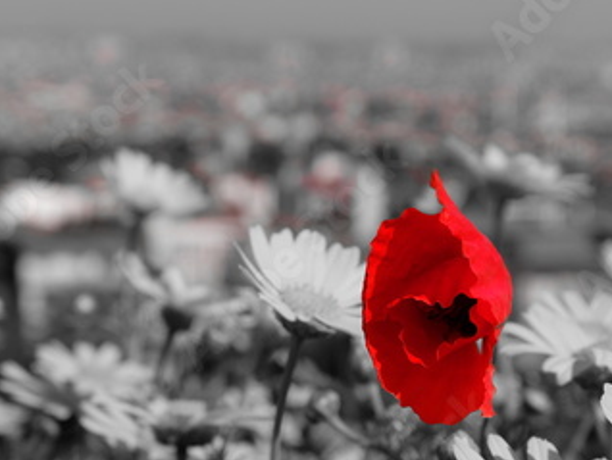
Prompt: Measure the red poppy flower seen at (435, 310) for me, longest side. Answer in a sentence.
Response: My estimate is 2.2 inches.

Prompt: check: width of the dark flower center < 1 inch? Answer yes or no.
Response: Yes.

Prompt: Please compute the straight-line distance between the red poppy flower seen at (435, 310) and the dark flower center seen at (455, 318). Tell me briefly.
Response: About 0.2 inches apart.

